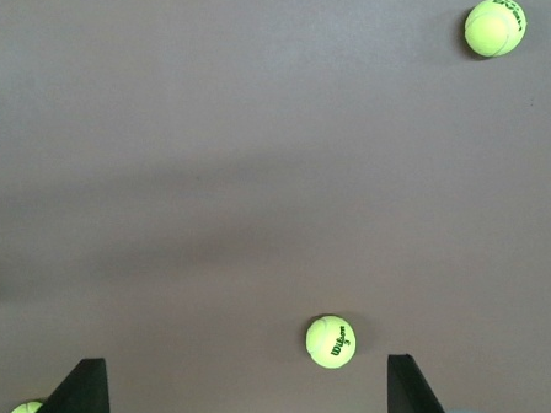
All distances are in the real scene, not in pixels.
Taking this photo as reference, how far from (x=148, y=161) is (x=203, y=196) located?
0.087m

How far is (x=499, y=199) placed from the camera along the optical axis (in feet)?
2.101

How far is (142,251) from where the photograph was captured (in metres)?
0.672

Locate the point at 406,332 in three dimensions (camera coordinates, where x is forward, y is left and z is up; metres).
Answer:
(0.696, -0.191, -0.183)

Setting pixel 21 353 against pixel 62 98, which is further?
pixel 21 353

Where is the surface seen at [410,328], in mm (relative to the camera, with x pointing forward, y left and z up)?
(694, -196, -177)

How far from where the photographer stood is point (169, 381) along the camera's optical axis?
0.726 meters

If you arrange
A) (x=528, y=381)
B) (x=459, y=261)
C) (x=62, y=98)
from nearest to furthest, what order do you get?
1. (x=62, y=98)
2. (x=459, y=261)
3. (x=528, y=381)

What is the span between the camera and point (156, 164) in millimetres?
638

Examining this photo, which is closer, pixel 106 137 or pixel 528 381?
pixel 106 137

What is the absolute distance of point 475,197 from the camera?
25.23 inches

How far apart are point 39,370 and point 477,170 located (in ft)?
2.296

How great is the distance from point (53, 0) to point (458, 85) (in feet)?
1.719

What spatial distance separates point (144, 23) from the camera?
1.941ft

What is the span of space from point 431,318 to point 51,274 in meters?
0.550

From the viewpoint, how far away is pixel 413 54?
1.949 feet

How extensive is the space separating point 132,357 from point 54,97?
38.7 cm

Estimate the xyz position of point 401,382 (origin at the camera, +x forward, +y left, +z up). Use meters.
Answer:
(0.136, -0.036, -0.050)

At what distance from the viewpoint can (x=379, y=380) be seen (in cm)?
71.8

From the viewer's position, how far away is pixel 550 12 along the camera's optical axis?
57.6 centimetres

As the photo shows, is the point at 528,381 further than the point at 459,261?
Yes

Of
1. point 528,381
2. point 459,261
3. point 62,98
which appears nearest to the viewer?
point 62,98

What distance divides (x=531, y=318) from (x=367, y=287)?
0.805ft
